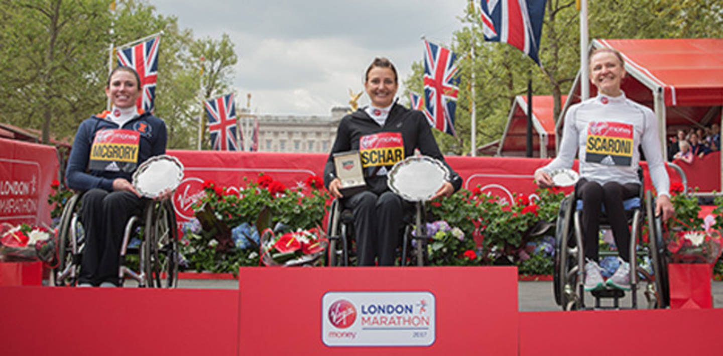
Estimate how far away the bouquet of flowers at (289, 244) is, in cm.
280.5
